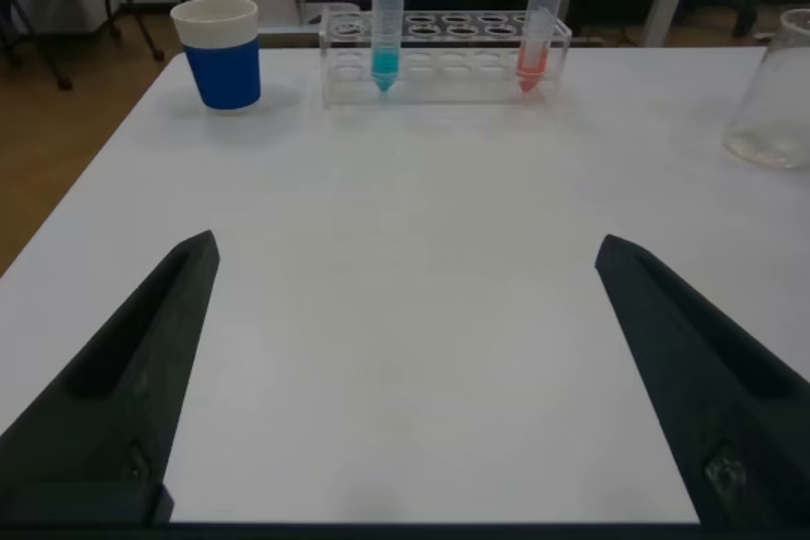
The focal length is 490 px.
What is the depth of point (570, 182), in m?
0.40
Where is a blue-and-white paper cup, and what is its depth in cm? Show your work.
Position in the image: (216, 23)
Edges: (186, 56), (257, 53)
Apparent size = √((257 - 186)² + (56 - 53)²) = 71 px
True size ≈ 6.4 cm
Distance = focal length × true size / apparent size = 490 × 6.4 / 71 = 44.2 cm
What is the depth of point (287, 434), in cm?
23.9
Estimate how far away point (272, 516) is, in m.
0.21
